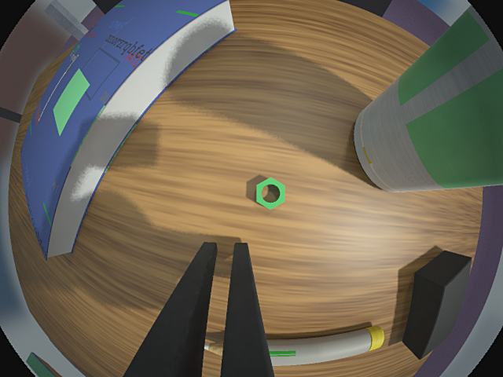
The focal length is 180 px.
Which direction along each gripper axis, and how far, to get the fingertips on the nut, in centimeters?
2.5 cm to the right, 2.9 cm up and 0.6 cm forward in the gripper frame.

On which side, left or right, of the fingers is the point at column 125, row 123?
Left for the point at column 125, row 123.

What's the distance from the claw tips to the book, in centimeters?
9.9 cm, roughly.

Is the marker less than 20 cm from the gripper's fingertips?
yes

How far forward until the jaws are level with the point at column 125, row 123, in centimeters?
I'd say 2.7 cm.

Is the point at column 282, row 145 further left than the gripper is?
no

